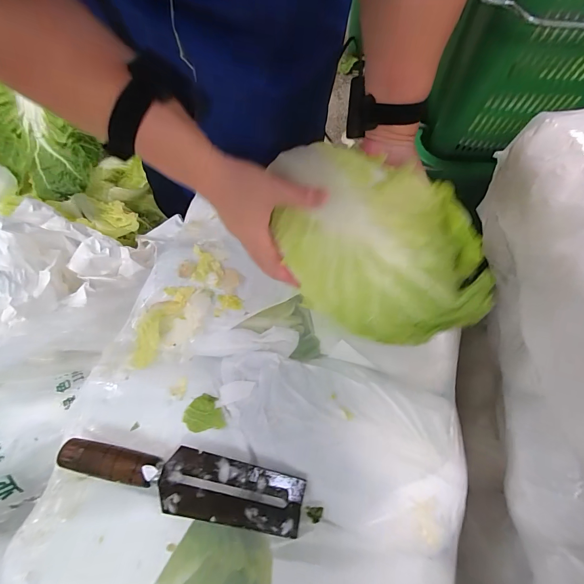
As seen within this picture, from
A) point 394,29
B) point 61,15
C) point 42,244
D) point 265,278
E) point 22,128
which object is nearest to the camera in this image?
point 61,15

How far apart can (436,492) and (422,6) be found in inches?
17.76

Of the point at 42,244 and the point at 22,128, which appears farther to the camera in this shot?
the point at 22,128

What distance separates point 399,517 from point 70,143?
0.79 m

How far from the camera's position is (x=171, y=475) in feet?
1.04

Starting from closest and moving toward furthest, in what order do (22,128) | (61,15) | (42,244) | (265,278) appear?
1. (61,15)
2. (265,278)
3. (42,244)
4. (22,128)

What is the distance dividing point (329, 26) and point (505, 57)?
0.25 metres

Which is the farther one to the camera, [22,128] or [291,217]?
[22,128]

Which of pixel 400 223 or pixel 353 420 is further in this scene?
pixel 353 420

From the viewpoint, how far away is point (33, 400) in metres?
0.47

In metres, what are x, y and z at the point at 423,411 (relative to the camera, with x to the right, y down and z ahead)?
(0.152, 0.138, 0.356)

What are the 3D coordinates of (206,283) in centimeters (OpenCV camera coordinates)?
(-11.6, -1.1, 41.8)

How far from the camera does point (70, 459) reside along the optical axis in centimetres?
30.9

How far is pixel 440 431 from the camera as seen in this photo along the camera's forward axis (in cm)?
34.6

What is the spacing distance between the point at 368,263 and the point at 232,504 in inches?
10.81

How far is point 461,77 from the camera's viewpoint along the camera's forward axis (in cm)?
47.4

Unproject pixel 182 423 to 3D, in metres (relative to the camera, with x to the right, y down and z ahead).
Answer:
(-0.122, 0.146, 0.343)

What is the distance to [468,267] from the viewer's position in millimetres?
290

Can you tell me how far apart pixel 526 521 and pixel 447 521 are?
68 millimetres

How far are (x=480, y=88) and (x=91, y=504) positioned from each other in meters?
0.75

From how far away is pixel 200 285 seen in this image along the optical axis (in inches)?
16.47

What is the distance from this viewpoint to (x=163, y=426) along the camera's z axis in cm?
34.4

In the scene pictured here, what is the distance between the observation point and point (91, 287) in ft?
1.54
